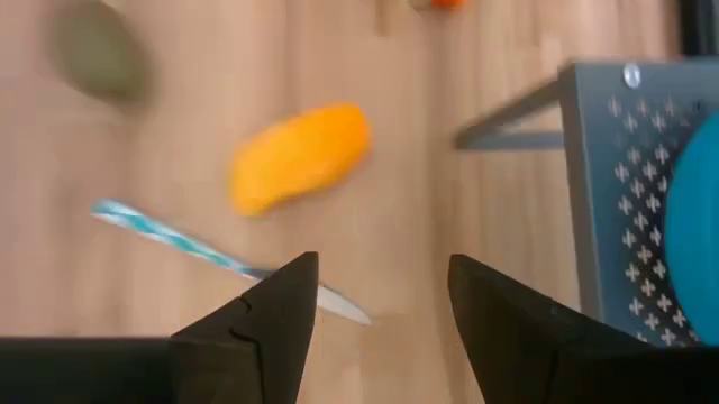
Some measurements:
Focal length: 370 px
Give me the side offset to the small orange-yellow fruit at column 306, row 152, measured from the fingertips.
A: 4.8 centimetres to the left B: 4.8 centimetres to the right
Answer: A
